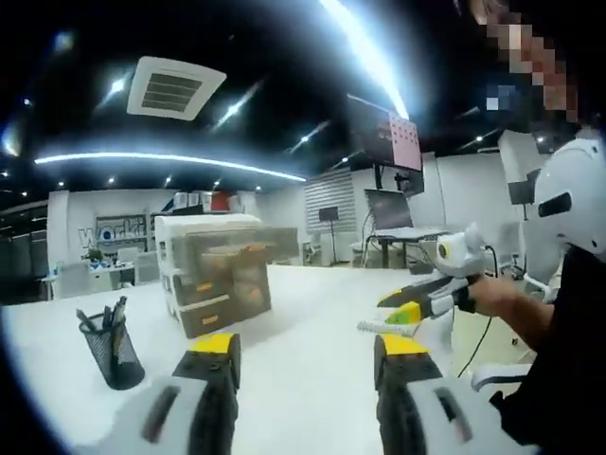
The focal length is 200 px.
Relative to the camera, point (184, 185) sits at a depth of four hundred sixty-six centimetres.
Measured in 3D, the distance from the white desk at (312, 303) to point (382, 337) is forty-three centimetres.
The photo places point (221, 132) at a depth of two hundred eighty-two centimetres.
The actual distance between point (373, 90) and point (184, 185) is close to five hundred nine centimetres.
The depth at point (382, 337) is ten centimetres.
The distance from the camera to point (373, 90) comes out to two hundred eleven centimetres.
